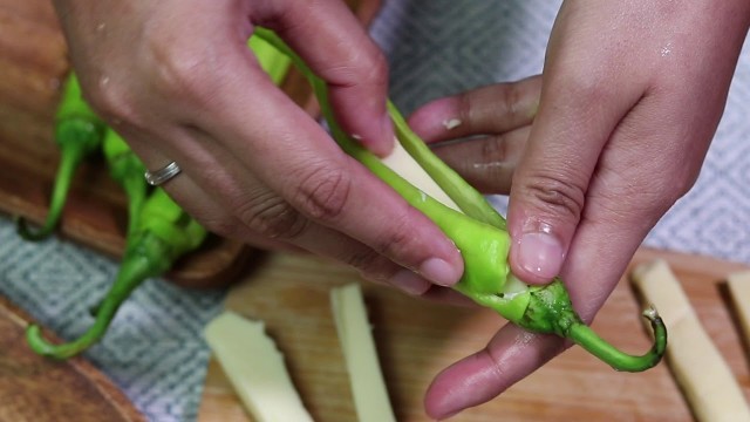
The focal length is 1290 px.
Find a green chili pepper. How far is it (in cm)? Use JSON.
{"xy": [481, 243], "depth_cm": 32.6}
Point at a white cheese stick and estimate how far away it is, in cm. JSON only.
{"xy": [416, 175], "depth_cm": 35.2}
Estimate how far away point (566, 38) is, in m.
0.338
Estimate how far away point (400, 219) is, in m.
0.314
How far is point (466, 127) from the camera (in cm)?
43.3
